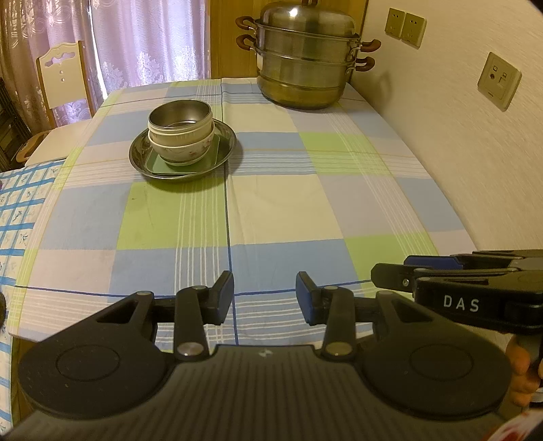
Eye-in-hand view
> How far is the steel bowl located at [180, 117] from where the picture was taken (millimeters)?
452 mm
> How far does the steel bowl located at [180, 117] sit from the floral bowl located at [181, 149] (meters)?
0.100 m
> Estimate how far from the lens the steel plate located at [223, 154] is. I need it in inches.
18.7 in
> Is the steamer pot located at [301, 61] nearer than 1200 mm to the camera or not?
yes
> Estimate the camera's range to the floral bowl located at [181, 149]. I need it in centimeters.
40.0 cm
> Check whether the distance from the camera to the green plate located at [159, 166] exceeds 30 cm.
yes
